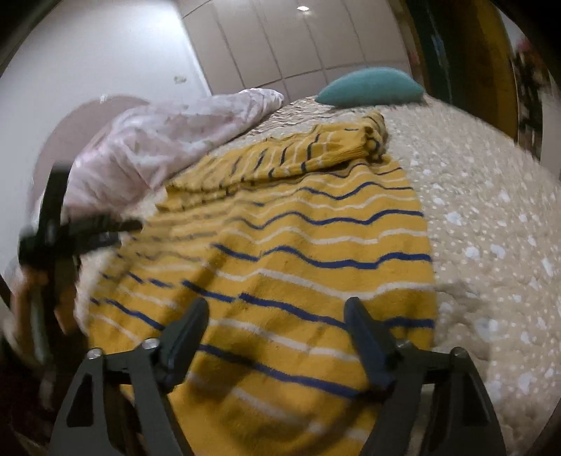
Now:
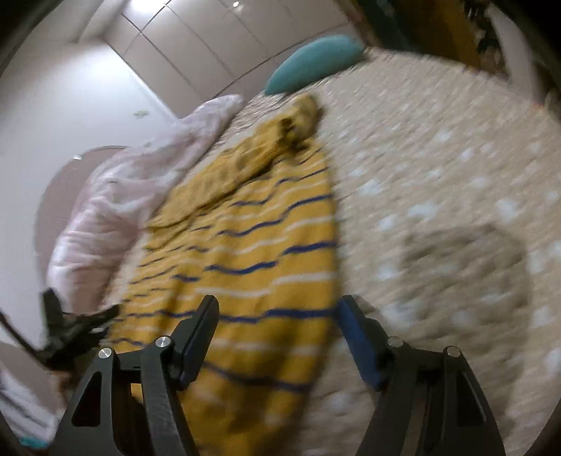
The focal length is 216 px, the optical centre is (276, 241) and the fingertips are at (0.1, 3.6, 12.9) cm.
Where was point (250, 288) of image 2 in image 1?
[336, 287]
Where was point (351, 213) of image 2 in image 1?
[440, 234]
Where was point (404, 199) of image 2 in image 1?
[484, 236]
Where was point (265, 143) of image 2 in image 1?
[341, 142]
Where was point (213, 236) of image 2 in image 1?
[276, 215]
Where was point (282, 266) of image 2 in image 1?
[388, 270]
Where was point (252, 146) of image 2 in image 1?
[327, 139]
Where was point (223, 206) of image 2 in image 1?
[279, 188]
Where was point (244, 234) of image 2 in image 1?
[320, 224]
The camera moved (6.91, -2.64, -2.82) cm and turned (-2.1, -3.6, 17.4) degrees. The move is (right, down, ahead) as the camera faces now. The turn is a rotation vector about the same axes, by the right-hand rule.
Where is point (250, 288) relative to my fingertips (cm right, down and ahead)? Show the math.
Match in image 1: (336, 287)
Lens distortion: small
Corrected for the turn = (336, 287) rotated by (2.1, 3.6, -17.4) degrees = (360, 257)
Parallax in x = 360 − 250 = 110 px
Pixels from centre = 360 − 276 = 84 px
Depth = (focal length × move right − pixels from centre × move ahead) / parallax = (216 × 6.91 − 84 × (-2.82)) / 110 = (1492.56 − (-236.88)) / 110 = 1729.44 / 110 = 15.7 cm
Right of the camera = (x − centre x) × depth / focal length = (250 − 276) × 15.7 / 216 = -1.9 cm
Down from the camera = (y − centre y) × depth / focal length = (288 − 241) × 15.7 / 216 = 3.4 cm
From the fingertips = (right, down, depth) − fingertips = (-1.9, 3.4, 15.7) − (0.1, 3.6, 12.9) = (-2.0, -0.2, 2.8) cm
Is that point where the fingertips would close? no
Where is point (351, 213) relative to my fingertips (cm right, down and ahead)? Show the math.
Match in image 1: (440, 234)
Lens distortion: too large to triangulate
Depth by eye ≈ 14.7 cm
Right of the camera ≈ 5.4 cm
Down from the camera ≈ -2.0 cm
From the fingertips = (right, down, depth) − fingertips = (5.4, -2.0, 14.7) − (0.1, 3.6, 12.9) = (5.3, -5.6, 1.8) cm
Is that point where the fingertips would close? no
